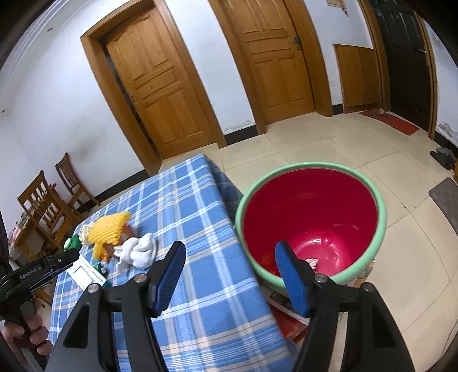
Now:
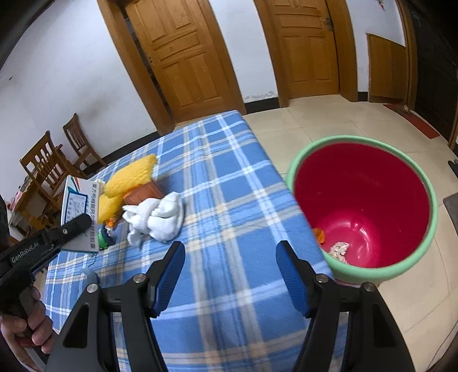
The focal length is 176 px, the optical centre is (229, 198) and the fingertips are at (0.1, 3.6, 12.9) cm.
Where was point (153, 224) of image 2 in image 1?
[134, 257]
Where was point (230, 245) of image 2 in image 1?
[186, 269]
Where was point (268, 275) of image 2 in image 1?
[209, 289]
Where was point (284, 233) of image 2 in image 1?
[223, 258]
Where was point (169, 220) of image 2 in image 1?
[145, 253]
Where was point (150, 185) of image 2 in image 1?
[130, 229]
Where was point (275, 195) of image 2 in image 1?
[219, 230]
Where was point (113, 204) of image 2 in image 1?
[105, 243]
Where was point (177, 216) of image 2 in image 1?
[152, 250]
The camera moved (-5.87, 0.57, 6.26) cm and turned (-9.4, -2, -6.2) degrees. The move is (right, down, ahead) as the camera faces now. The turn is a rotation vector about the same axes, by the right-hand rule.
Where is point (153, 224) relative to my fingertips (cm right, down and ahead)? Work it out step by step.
In image 1: (134, 257)
Lens distortion: too large to triangulate
Depth: about 17.9 cm
Right of the camera: about -8.4 cm
Down from the camera: about 2.8 cm
Offset = (right, down, depth) - fingertips = (-8.4, 2.8, 17.9) - (0.1, 3.6, 12.9) = (-8.5, -0.8, 5.0) cm
Between the fingers? no
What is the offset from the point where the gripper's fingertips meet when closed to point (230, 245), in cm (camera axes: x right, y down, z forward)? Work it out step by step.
In image 1: (186, 269)
Lens distortion: too large to triangulate
Depth: about 16.7 cm
Right of the camera = (x - centre x) * depth / focal length = (230 - 229) * 16.7 / 176 = 0.1 cm
Down from the camera = (y - centre y) * depth / focal length = (245 - 198) * 16.7 / 176 = 4.5 cm
Offset = (right, down, depth) - fingertips = (0.1, 4.5, 16.7) - (0.1, 3.6, 12.9) = (0.0, 0.9, 3.8) cm
Between the fingers? no
